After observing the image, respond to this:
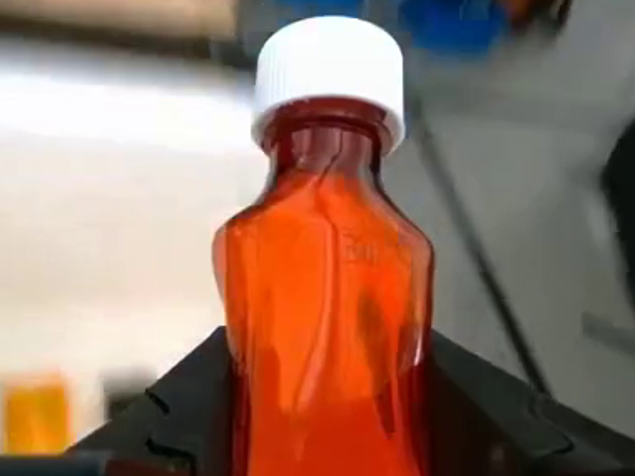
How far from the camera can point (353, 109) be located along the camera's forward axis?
0.303ft

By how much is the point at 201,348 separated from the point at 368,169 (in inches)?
1.65

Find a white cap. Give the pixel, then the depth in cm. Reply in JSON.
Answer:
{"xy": [333, 75], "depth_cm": 9.1}

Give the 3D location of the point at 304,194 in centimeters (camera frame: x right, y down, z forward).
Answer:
(-0.2, -0.7, 8.8)

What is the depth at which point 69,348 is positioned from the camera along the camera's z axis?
39.3 cm

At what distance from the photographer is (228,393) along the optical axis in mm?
78

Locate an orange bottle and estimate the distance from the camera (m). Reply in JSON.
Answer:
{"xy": [325, 336], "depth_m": 0.080}

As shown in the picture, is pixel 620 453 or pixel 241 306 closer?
pixel 620 453

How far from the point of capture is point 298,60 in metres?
0.093

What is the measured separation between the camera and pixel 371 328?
82mm

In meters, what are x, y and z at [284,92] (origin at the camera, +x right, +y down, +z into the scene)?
(-0.006, -0.025, 0.092)

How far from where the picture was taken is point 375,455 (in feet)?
0.259

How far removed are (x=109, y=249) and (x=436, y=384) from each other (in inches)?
12.05

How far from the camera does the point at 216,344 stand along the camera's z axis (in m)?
0.092

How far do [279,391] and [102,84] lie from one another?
9.36 inches

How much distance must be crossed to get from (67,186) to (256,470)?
0.256 meters

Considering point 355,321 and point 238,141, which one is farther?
point 238,141

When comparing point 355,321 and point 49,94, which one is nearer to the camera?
point 355,321

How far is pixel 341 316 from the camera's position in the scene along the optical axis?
0.081 metres
